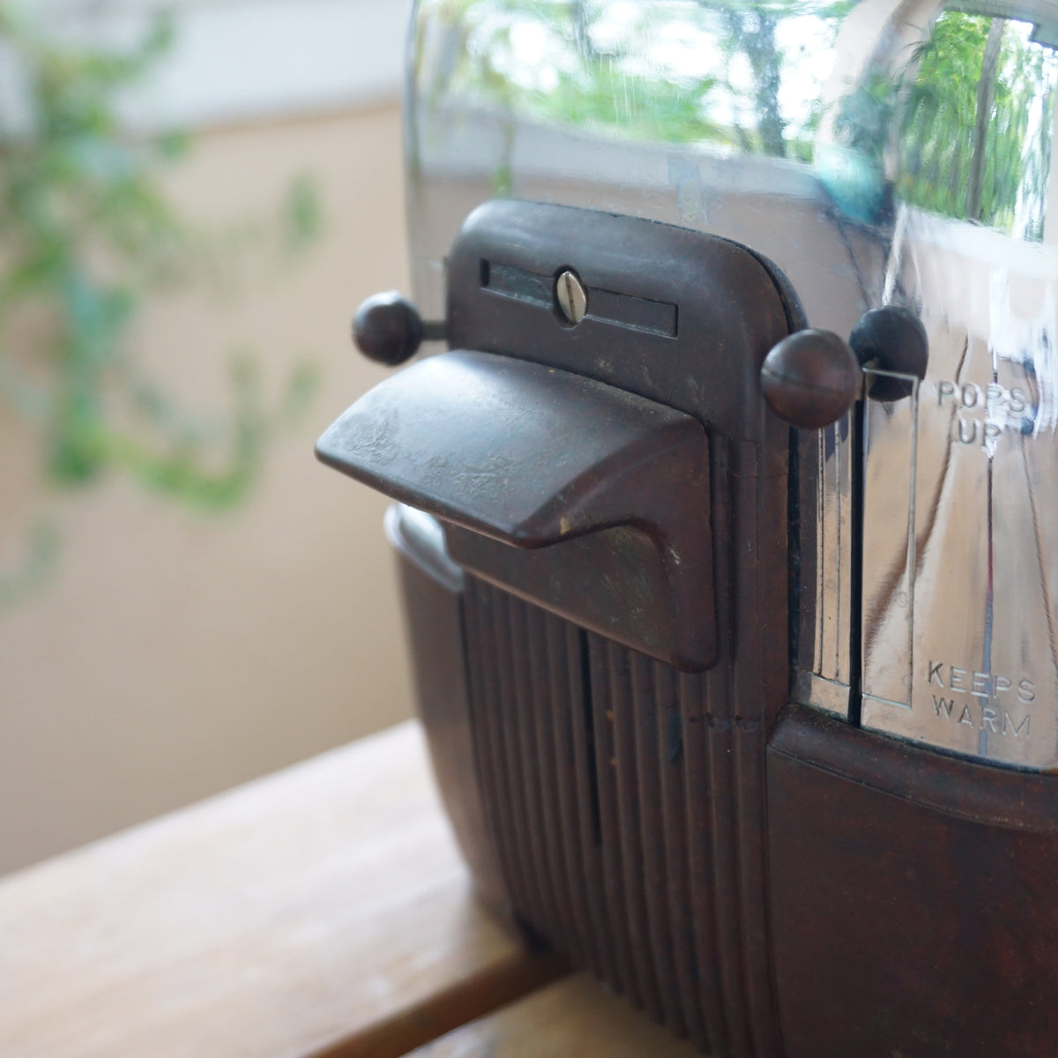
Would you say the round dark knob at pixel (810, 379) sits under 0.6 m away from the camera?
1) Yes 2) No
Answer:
1
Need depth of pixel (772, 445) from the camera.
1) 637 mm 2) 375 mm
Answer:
2
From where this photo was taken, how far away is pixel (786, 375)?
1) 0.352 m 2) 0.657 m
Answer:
1
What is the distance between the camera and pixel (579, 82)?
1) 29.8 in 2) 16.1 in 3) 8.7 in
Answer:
2
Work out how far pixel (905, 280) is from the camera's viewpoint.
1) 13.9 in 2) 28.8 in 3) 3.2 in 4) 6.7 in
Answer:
1
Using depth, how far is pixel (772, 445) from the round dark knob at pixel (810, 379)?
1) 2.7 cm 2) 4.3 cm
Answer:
1
